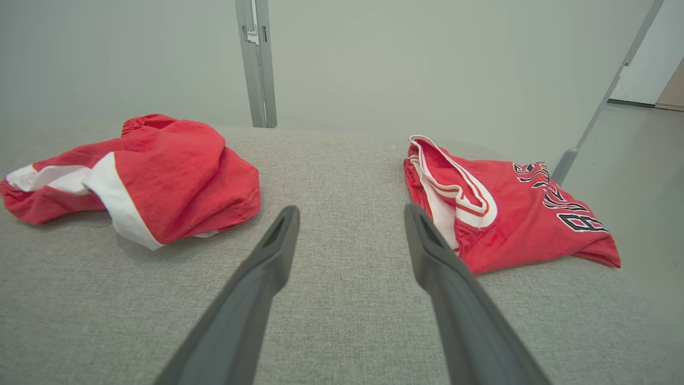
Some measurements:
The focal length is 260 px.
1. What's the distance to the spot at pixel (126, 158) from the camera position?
7.8 inches
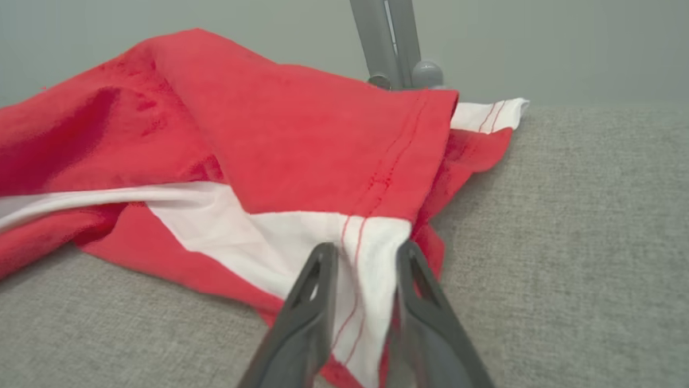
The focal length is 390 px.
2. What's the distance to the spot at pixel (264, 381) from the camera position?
2.5 inches
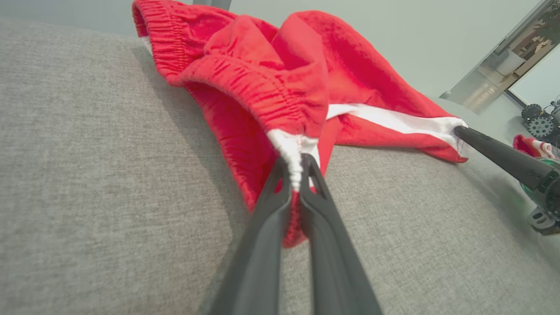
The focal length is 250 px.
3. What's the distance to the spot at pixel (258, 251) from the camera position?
2.6 inches
